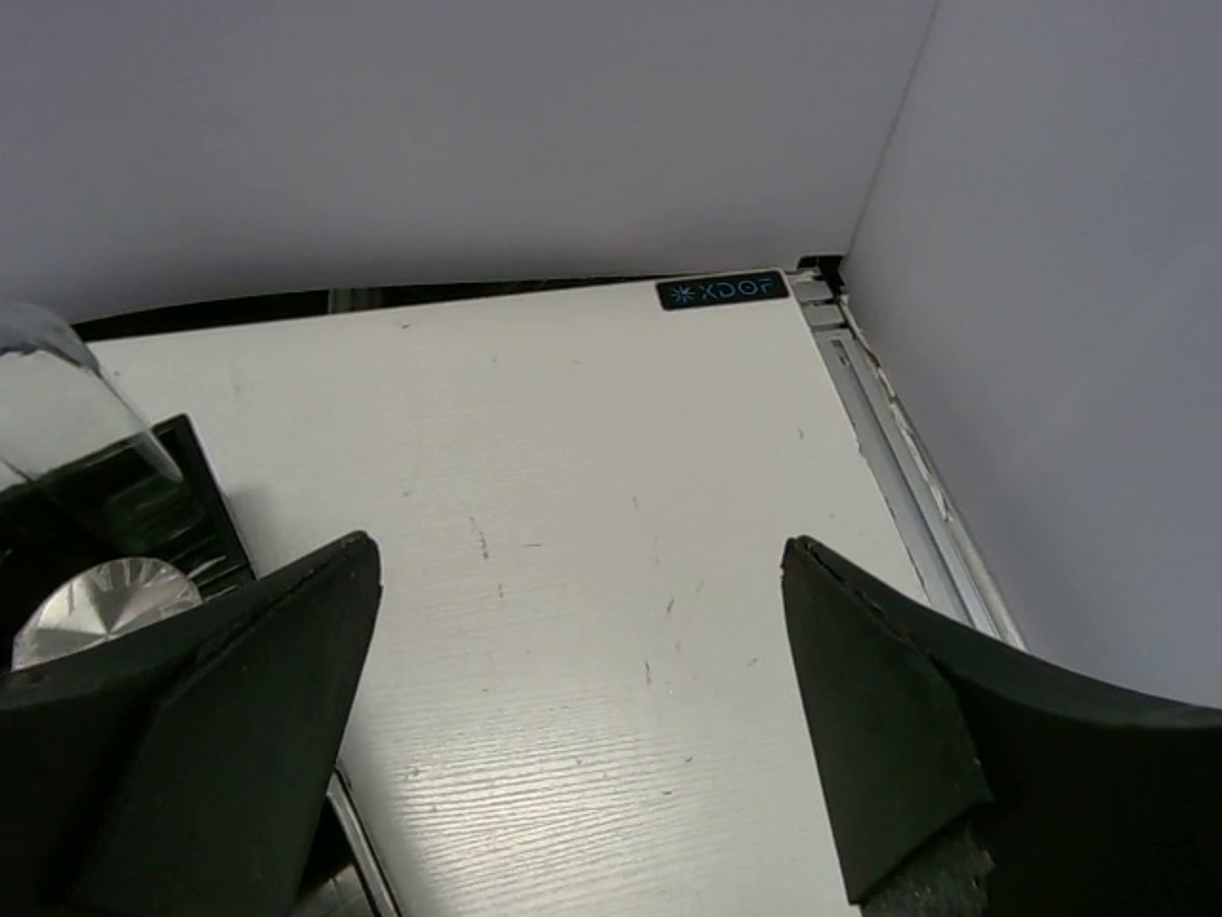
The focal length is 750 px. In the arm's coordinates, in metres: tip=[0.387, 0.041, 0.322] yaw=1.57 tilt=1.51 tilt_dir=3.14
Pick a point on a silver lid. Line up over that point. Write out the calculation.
Silver lid: at (96, 602)
Where the gripper would land: (599, 832)
Error right in the picture ≈ -0.202 m
Error up in the picture ≈ 0.056 m
Picture right, in the arm's axes = (cos(yaw), sin(yaw)) = (cos(1.57), sin(1.57)) = (0.001, 1.000)
Picture up, in the arm's axes = (-sin(yaw), cos(yaw)) = (-1.000, 0.001)
Move = error right × picture right + error up × picture up = -0.202 × (0.001, 1.000) + 0.056 × (-1.000, 0.001) = (-0.056, -0.202) m
New position = tip + move = (0.387, 0.041) + (-0.056, -0.202) = (0.331, -0.161) m
Length of the move = √((-0.056)² + (-0.202)²) = 0.210 m
Already lined up (within 0.02 m)? 0.210 ≥ 0.02, so no
